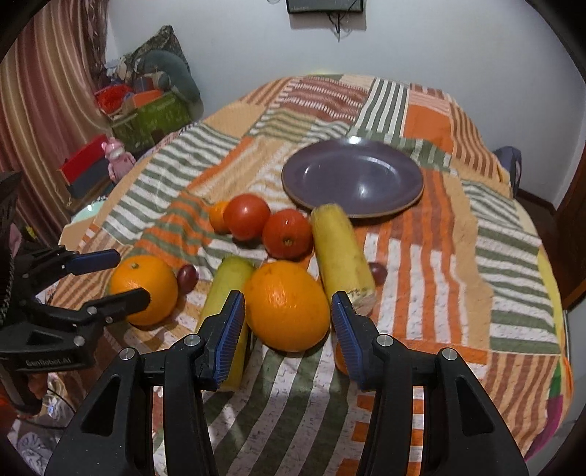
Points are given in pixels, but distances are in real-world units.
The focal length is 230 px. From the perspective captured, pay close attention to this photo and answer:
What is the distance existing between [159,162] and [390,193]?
377mm

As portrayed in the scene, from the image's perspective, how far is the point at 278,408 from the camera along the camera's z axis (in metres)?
0.108

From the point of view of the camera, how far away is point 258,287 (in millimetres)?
137

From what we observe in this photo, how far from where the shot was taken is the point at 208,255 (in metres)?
0.231

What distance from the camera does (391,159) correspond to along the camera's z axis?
29.5 cm

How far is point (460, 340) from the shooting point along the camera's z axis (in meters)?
0.122

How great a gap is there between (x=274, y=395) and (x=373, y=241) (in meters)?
0.162

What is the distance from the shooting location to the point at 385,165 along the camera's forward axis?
0.963 ft

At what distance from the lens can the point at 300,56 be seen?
3.188ft

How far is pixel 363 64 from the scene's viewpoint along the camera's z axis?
912mm

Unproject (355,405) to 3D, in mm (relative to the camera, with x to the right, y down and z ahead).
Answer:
(41, 97, 104)

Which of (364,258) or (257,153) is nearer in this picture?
(364,258)

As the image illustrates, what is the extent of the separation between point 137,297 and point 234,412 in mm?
101

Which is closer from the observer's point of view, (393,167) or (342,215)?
(342,215)

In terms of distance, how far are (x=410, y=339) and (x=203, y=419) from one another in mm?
146

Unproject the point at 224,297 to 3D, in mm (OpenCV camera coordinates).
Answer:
(-44, 39, 153)

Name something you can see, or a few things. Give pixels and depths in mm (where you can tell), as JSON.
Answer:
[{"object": "purple plate", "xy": [352, 179], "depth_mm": 285}, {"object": "green crate", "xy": [154, 114], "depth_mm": 1094}, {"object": "striped patchwork cloth", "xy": [495, 256]}]

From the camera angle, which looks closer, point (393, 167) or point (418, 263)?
point (418, 263)
